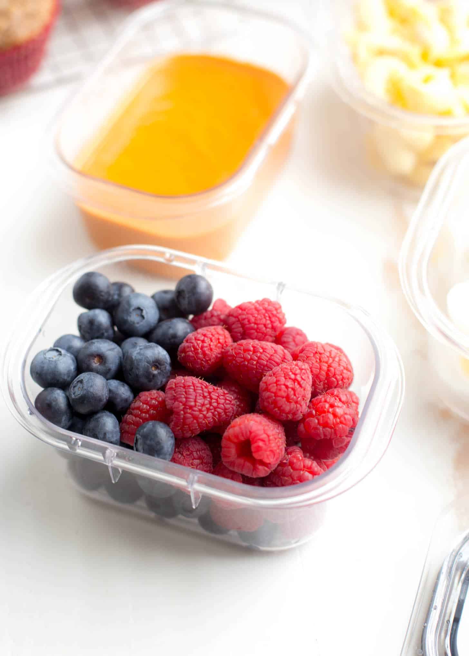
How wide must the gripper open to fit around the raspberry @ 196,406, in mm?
21
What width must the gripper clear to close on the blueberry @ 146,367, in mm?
16
